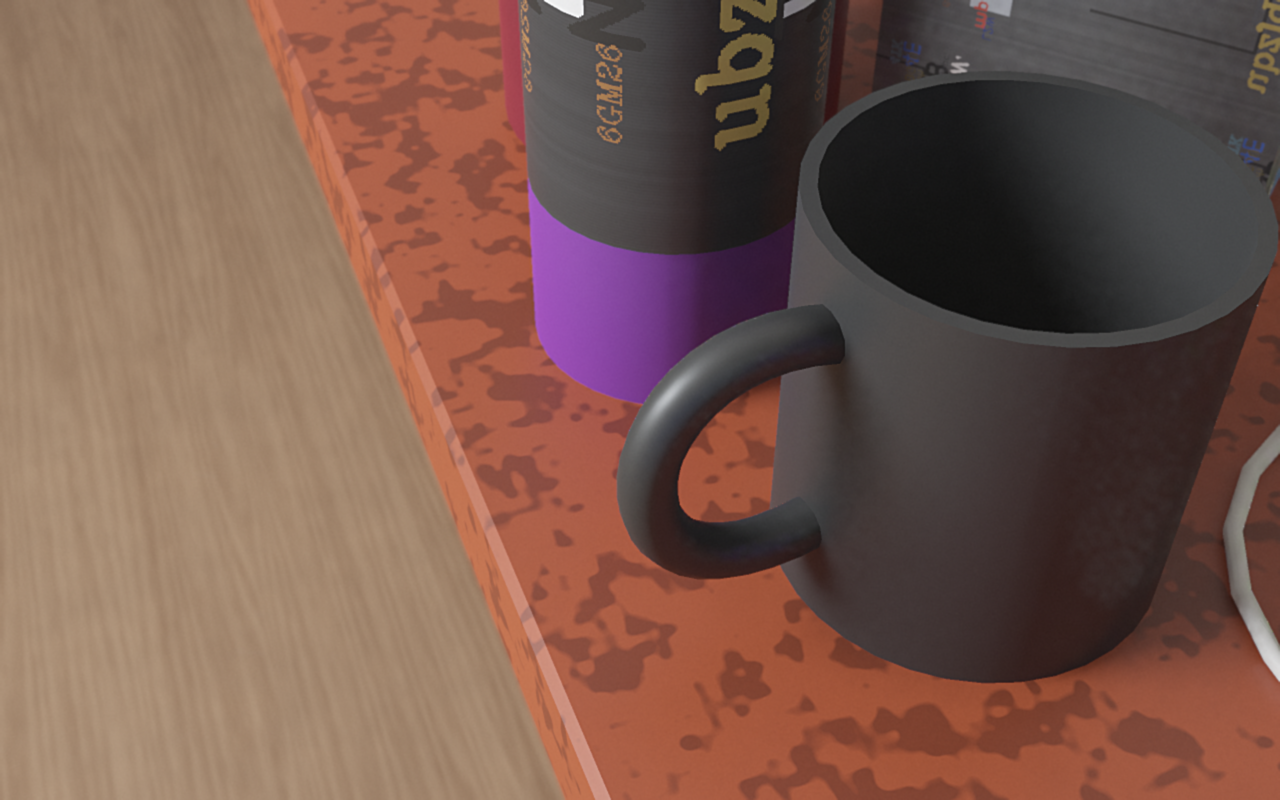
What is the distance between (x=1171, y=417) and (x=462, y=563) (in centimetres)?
102.2

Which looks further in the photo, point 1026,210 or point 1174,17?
point 1174,17

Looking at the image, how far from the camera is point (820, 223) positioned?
24.1 cm

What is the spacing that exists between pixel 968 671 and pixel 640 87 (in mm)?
118

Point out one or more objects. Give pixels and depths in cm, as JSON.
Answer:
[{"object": "mug", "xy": [960, 425], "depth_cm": 23.4}]

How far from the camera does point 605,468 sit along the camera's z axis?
31.2 cm

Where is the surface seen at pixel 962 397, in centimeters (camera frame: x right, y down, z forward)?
(4.8, 0.0, 23.1)

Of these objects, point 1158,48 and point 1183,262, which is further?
point 1158,48

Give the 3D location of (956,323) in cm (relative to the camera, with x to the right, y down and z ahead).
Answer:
(4.6, -1.1, 22.4)

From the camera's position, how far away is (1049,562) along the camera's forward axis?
9.91 inches

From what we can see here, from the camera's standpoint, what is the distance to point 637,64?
0.889 ft

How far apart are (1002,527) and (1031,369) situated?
0.110ft

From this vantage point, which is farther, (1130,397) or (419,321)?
(419,321)

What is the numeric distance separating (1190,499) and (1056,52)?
0.382 feet

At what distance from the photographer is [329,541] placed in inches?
48.90

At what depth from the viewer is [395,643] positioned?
1167 millimetres

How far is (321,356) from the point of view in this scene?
1.407 meters

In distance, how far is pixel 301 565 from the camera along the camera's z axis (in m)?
1.223
